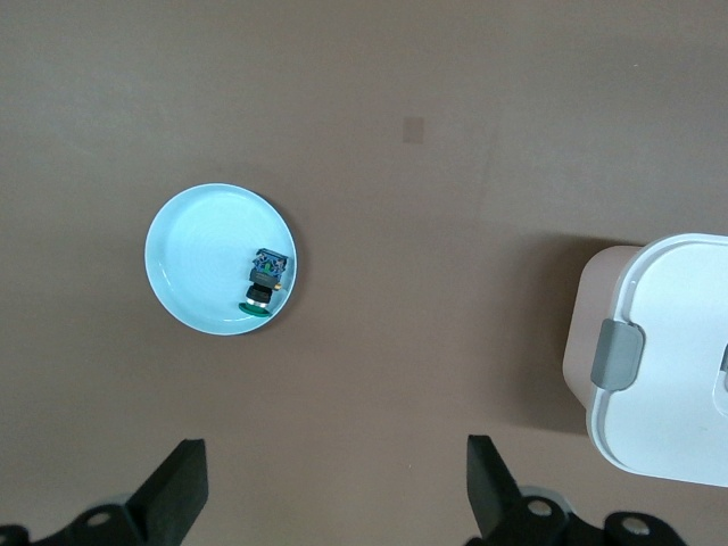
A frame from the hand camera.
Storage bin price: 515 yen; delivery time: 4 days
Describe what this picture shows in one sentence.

A light blue plate holding a small toy-like figure sits on a plain brownish surface near a white lidded container, with two black gripper fingers at the bottom edge.

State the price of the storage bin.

The storage bin costs 515 yen.

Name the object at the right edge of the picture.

A white lidded container

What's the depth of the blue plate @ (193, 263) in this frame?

~544 mm.

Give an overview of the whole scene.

The camera looks down on a mostly bare, brownish-grey surface. A light blue plate with a small dark and green figure on it is on the left, and a white lidded container with grey clips is partly in view on the right. Two black gripper fingers reach in from the bottom edge.

